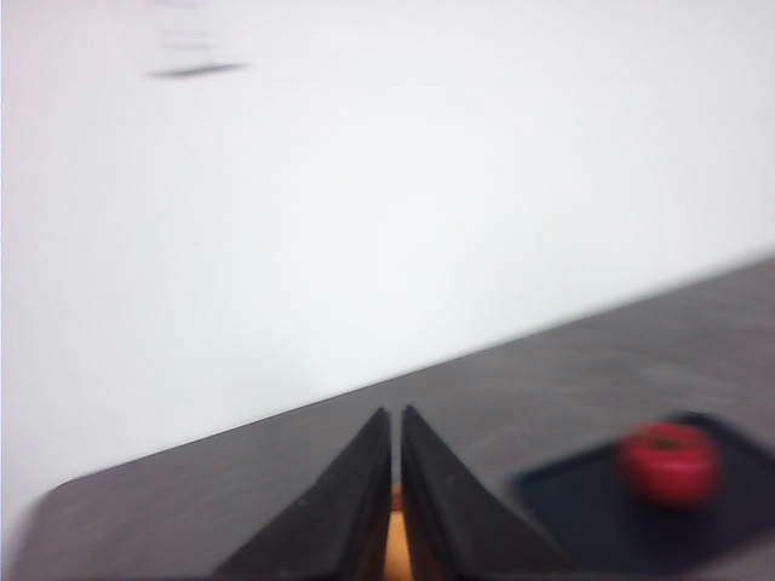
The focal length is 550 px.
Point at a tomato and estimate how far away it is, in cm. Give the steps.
Position in the image: (669, 460)
Edges: (669, 424), (669, 506)
Span in pixels = 506 - 424 = 82 px
Real span ≈ 7.6 cm
Depth = focal length * real span / span in pixels = 550 * 7.6 / 82 = 51.0 cm
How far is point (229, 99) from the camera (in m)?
0.653
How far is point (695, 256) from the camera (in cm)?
97.5
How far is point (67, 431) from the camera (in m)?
0.693
